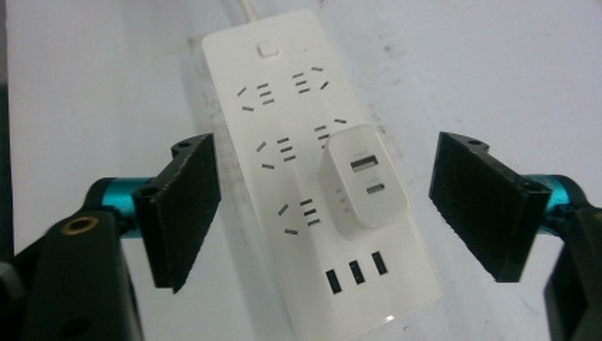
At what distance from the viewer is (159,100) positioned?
23.5cm

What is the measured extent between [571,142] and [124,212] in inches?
11.65

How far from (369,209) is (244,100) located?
11.6 cm

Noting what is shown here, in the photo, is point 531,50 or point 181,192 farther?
point 531,50

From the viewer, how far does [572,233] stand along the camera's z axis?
0.069 metres

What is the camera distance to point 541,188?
0.072m

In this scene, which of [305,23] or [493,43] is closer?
[305,23]

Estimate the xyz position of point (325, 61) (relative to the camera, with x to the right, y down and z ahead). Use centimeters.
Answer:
(1.8, -7.5, 21.4)

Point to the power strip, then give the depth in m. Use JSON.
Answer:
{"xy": [284, 112], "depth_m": 0.201}

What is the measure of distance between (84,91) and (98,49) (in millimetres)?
40

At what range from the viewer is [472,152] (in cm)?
9.0

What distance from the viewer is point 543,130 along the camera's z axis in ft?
0.772

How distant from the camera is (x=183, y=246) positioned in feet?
0.272

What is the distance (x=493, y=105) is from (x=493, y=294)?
0.140 meters

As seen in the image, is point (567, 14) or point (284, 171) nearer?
point (284, 171)

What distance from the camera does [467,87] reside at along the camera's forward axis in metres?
0.245

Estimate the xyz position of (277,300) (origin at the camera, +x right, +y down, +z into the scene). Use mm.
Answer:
(-14, 82, 192)

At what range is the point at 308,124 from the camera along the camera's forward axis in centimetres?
19.9
